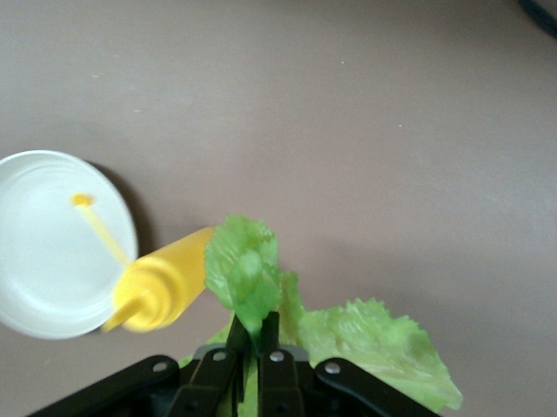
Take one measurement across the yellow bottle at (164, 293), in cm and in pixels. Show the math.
Real size ≈ 4.5 cm
Endpoints: (147, 255), (176, 318)
Size in pixels = sqrt((176 - 147)^2 + (318 - 255)^2) = 69 px
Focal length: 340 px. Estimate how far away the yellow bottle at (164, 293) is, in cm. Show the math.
Depth = focal length * real size / size in pixels = 340 * 4.5 / 69 = 22.2 cm
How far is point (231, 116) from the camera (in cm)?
33.7
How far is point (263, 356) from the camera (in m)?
0.118
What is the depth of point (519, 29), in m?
0.301
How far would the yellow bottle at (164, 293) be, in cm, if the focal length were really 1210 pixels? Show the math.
Depth = focal length * real size / size in pixels = 1210 * 4.5 / 69 = 78.9 cm
